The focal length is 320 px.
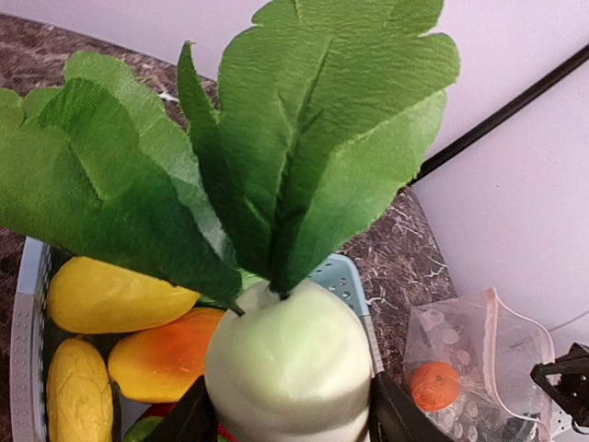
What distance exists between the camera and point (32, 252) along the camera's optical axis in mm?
135

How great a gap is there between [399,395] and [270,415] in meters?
0.036

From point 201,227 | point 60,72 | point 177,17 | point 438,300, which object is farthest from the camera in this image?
point 438,300

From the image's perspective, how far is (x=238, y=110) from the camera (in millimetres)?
63

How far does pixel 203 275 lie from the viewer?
0.210 ft

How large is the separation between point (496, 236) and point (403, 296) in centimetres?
43.4

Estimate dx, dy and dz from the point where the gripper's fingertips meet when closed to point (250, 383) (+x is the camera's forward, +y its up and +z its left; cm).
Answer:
(-2.7, 1.7, 1.1)

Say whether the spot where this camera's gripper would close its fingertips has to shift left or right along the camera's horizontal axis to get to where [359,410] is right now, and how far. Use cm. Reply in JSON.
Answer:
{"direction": "right", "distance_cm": 1.7}

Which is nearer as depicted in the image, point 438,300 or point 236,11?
point 236,11

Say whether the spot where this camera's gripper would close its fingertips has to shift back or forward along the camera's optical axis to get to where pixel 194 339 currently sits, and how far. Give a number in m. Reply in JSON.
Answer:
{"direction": "forward", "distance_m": 0.116}

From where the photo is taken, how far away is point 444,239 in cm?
86.9

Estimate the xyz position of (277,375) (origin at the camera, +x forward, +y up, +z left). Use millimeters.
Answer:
(65, -34, 2)

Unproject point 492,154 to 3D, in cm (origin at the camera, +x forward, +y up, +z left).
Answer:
(78.3, 20.0, -61.0)

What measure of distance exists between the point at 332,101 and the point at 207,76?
50.0cm

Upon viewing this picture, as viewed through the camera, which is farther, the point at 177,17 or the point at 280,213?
the point at 177,17

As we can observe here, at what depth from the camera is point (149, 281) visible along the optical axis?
0.187m

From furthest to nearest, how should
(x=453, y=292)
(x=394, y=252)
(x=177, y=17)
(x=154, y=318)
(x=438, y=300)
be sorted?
(x=453, y=292) > (x=438, y=300) > (x=394, y=252) > (x=177, y=17) > (x=154, y=318)

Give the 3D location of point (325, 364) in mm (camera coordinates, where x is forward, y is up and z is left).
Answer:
(70, -34, -9)

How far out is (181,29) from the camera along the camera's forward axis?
40.6cm

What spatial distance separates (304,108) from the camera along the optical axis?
0.059 meters

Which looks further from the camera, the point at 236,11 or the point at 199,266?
the point at 236,11

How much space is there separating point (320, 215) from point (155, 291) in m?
0.162

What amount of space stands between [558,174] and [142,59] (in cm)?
98.2

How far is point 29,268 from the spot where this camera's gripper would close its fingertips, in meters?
0.149

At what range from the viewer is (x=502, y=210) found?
0.742 metres

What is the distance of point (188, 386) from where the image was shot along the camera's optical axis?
7.56 inches

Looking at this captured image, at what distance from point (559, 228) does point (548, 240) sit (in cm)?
4.3
